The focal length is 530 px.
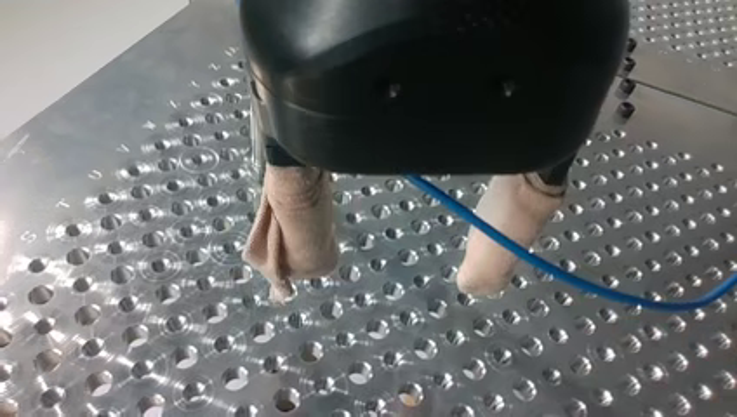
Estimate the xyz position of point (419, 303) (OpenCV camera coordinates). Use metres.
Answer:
(0.019, 0.033, 0.222)

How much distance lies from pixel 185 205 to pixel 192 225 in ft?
0.039

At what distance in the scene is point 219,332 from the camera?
0.200 m

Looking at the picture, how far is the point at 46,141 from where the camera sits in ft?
0.815

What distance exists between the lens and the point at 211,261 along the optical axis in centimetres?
22.0

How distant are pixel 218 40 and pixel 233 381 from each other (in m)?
0.218

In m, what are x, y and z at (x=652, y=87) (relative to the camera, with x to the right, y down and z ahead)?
(0.192, -0.095, 0.366)

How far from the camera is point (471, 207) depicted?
10.40 inches

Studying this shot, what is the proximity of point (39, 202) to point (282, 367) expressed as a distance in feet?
0.423

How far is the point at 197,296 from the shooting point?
0.209 metres

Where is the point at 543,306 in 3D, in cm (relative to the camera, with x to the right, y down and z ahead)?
(7.4, 3.6, 23.1)

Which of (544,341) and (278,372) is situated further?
(544,341)

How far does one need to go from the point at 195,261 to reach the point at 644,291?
0.200m

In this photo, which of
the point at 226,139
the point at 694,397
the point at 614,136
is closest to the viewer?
the point at 694,397

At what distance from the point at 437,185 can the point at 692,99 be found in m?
0.218

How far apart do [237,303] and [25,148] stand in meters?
0.130

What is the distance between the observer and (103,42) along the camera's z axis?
11.98 inches

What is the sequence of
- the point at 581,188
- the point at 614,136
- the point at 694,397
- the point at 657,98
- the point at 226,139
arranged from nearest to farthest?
the point at 694,397 < the point at 226,139 < the point at 581,188 < the point at 614,136 < the point at 657,98

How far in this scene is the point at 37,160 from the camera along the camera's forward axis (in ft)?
0.788

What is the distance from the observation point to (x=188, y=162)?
0.254m

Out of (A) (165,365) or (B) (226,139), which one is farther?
(B) (226,139)

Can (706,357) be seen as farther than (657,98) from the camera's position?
No

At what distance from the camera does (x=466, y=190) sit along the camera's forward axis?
271 mm
